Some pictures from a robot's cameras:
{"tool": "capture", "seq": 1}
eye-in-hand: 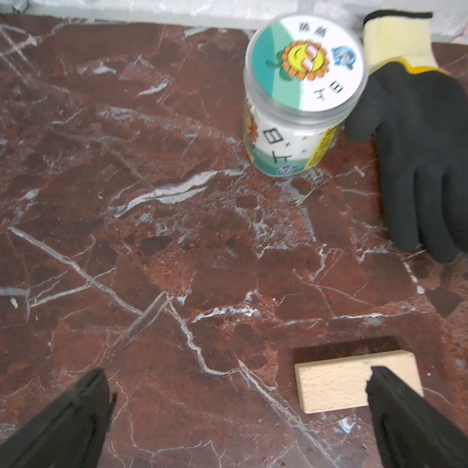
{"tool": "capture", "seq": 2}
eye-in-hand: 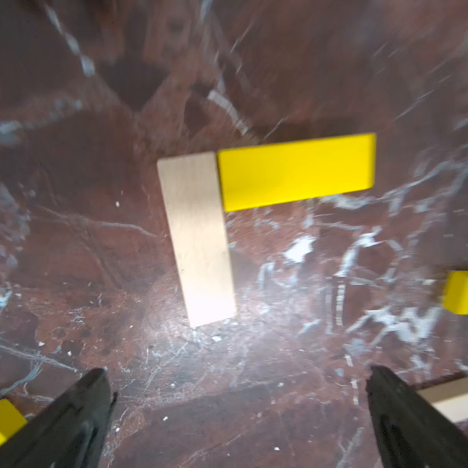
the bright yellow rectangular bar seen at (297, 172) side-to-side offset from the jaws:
right: 1.3 inches
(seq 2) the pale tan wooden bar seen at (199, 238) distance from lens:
5.5 inches
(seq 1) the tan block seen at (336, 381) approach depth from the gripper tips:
2.5 inches
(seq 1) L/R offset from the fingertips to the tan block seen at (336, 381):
right: 2.8 inches
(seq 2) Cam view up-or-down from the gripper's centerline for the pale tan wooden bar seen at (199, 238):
up
